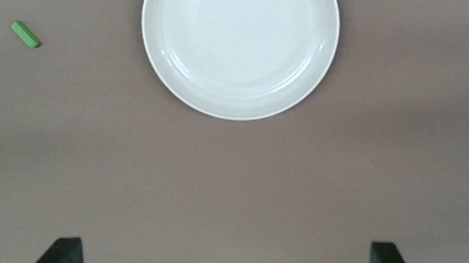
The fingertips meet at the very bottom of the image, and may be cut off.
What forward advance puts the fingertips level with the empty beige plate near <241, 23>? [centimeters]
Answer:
About 35.8 centimeters.
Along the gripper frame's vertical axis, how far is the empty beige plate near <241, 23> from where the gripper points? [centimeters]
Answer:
Up: 7.3 centimeters.
